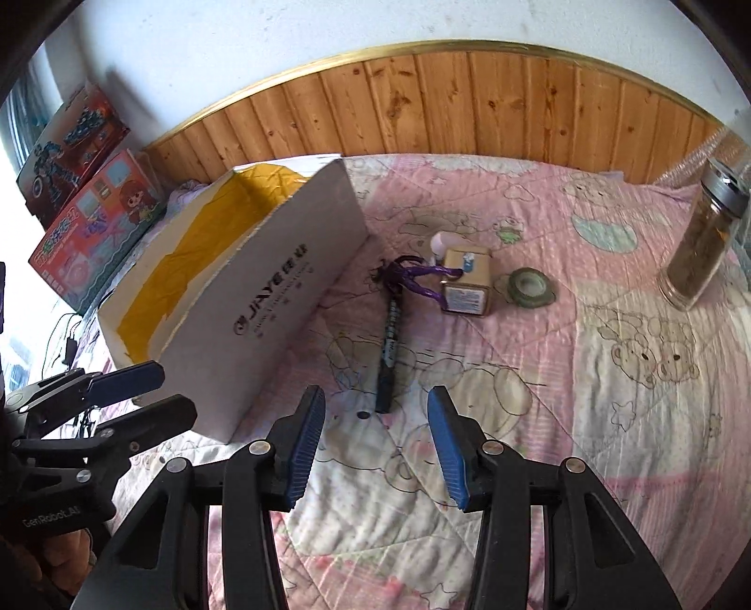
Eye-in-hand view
So how long's the small brown box at (468, 293) in mm?
65 mm
what is distance of the small brown box at (468, 293) to the camera
(in mm)
244 mm
The green tape roll at (530, 289) — depth in mm?
265 mm
